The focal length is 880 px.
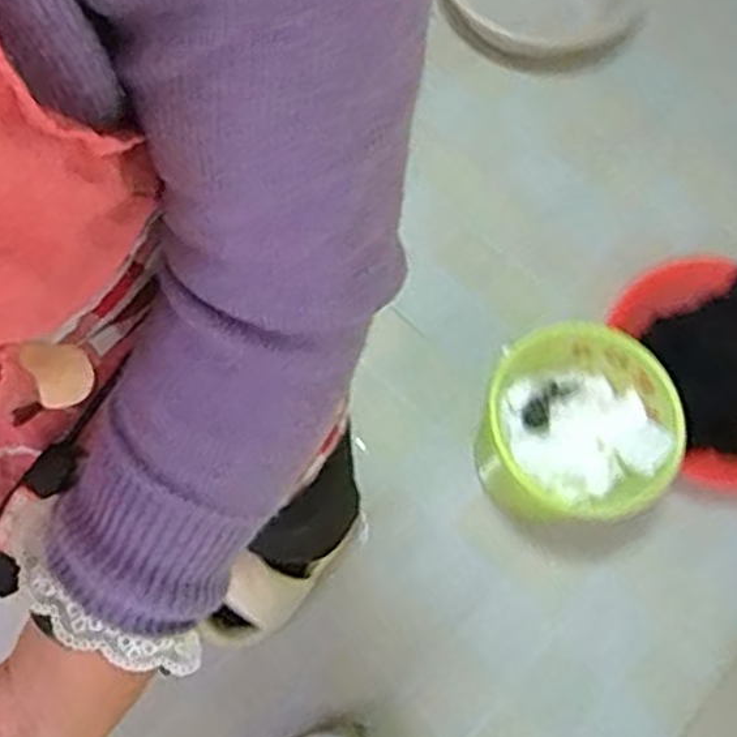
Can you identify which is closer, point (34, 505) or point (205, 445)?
point (205, 445)

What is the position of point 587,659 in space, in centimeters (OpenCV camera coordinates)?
(30.8, 40.8, 134.5)

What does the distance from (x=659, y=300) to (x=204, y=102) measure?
4.549ft

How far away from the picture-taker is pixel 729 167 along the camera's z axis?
159.4cm

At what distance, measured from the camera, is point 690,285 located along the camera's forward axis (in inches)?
58.63

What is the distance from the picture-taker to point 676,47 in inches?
64.63

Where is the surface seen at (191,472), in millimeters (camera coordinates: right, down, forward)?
(-69, 39, 341)

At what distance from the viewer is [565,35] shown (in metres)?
1.636

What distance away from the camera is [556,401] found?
1257 mm

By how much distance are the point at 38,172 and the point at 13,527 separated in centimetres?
24.9

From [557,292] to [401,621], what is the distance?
1.897 feet

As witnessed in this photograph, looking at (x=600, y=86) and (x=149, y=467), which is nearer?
(x=149, y=467)

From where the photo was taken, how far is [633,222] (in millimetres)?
1547

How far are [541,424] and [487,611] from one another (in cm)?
30.5

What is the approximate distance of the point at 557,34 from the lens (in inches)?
64.42

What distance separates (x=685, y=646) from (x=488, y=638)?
0.914 ft

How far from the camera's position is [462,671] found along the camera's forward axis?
132.5 centimetres

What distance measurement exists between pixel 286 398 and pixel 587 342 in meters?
0.969

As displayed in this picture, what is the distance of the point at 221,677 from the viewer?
1263 mm

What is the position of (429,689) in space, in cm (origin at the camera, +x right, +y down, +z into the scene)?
(8.1, 44.3, 130.7)

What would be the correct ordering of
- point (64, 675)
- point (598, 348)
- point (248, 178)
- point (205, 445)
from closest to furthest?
1. point (248, 178)
2. point (205, 445)
3. point (64, 675)
4. point (598, 348)

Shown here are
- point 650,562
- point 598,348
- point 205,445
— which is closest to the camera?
point 205,445
